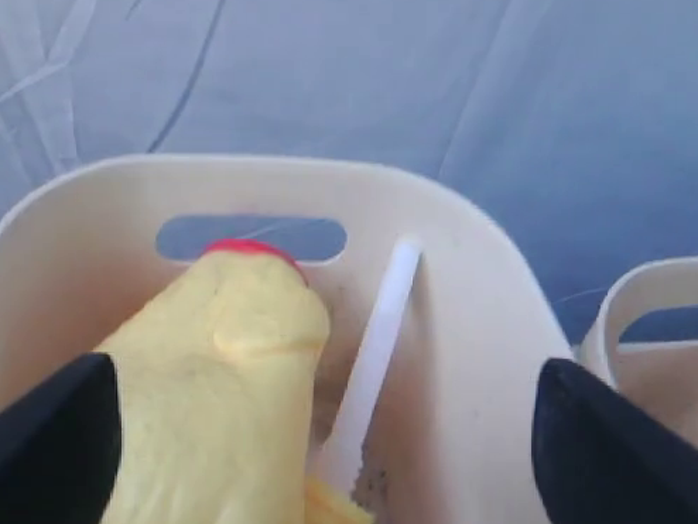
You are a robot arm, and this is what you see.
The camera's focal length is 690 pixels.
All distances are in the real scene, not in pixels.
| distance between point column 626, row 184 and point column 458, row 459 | 312 mm |
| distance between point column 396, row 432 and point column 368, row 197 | 123 mm |
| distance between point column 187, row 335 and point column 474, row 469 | 131 mm |
